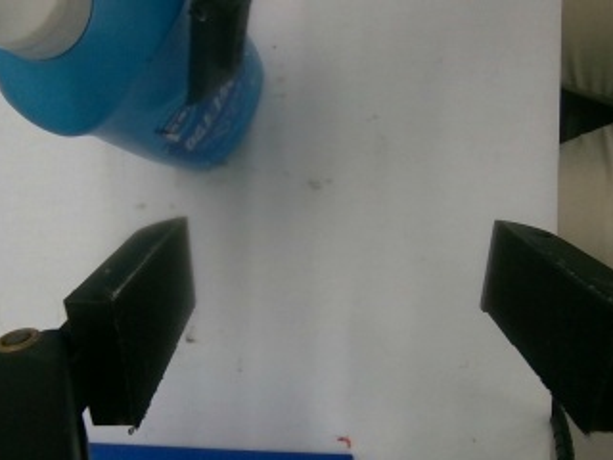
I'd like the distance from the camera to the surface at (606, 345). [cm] Approximately 6.7 cm.
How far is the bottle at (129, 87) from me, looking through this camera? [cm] Approximately 13.2 cm.
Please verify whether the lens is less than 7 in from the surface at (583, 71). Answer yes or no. No.
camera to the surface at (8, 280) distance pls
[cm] Approximately 30.8 cm.
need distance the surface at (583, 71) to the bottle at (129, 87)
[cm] Approximately 47.8 cm.
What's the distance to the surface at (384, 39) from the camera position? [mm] Approximately 277 mm.
